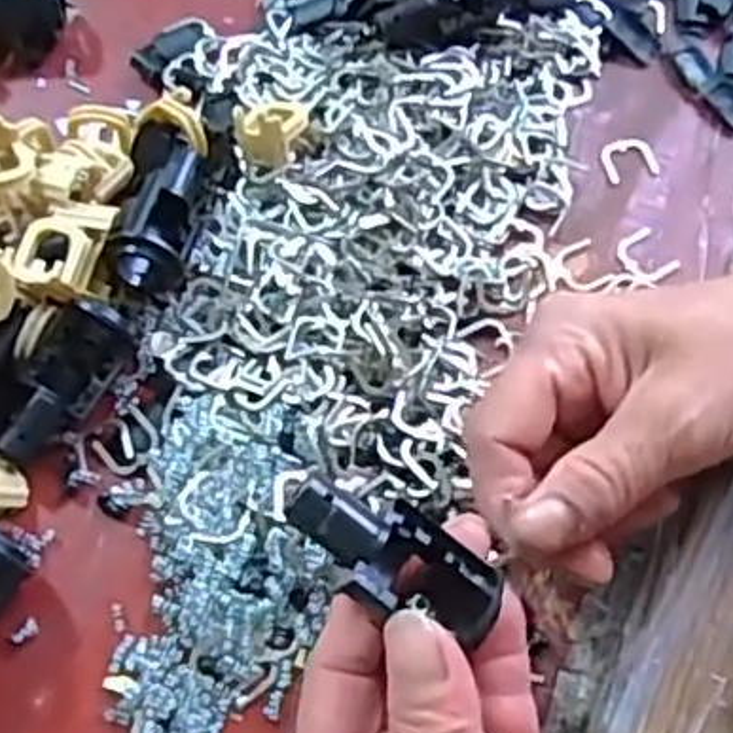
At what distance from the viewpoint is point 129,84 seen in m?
0.402

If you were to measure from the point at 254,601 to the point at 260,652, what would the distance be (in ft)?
0.048

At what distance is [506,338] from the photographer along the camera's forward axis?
1.176ft

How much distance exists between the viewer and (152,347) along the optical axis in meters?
0.351

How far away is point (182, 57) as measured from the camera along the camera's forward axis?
40.2 centimetres

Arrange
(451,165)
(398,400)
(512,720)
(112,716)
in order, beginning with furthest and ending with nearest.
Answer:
1. (451,165)
2. (398,400)
3. (112,716)
4. (512,720)

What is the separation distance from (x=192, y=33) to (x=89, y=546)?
0.664 ft

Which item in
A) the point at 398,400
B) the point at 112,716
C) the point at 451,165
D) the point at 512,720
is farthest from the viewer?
the point at 451,165

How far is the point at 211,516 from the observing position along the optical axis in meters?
0.323

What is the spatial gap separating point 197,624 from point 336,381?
0.085m

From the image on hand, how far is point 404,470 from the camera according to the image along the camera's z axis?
33.0 cm

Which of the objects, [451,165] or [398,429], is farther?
[451,165]

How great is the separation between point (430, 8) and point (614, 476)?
20.1 centimetres

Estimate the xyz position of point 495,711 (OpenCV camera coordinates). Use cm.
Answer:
(3.3, 8.7, 27.1)

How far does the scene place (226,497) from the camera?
325mm

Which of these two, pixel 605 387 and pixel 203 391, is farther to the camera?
pixel 203 391

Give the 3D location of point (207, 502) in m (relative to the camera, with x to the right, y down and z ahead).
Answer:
(-0.049, 0.041, 0.325)

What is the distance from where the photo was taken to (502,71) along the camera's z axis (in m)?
0.390

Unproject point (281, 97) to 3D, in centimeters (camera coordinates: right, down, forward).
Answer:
(-3.1, -9.9, 38.6)

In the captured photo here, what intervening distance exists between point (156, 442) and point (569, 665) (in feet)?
0.472

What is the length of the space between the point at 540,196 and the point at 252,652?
0.612ft

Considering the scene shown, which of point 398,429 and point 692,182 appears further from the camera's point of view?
point 692,182

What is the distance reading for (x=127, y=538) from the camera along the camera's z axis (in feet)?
1.074
